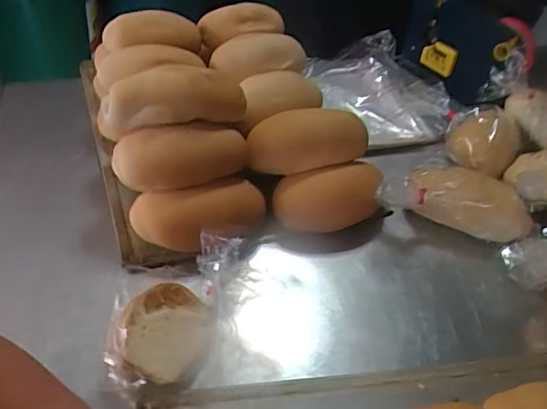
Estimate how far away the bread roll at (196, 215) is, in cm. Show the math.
Opposite edges: (132, 228), (266, 205)
Physical size: about 14.3 cm
Apparent size = sqrt((266 - 132)^2 + (228 - 205)^2) = 136 px
Focal length: about 500 px
Distance = focal length * physical size / apparent size = 500 * 14.3 / 136 = 52.6 cm
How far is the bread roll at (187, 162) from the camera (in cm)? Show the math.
Opposite edges: (111, 162), (247, 152)
Physical size: about 14.5 cm
Apparent size = sqrt((247 - 111)^2 + (162 - 152)^2) = 136 px
Distance = focal length * physical size / apparent size = 500 * 14.5 / 136 = 53.3 cm
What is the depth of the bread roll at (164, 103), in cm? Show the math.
Opposite edges: (100, 109), (241, 88)
Physical size: about 15.4 cm
Apparent size = sqrt((241 - 100)^2 + (109 - 88)^2) = 143 px
Distance = focal length * physical size / apparent size = 500 * 15.4 / 143 = 53.8 cm
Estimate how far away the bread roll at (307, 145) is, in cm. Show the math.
Opposite edges: (249, 153), (366, 127)
Physical size: about 14.3 cm
Apparent size = sqrt((366 - 249)^2 + (153 - 127)^2) = 120 px
Distance = focal length * physical size / apparent size = 500 * 14.3 / 120 = 59.6 cm
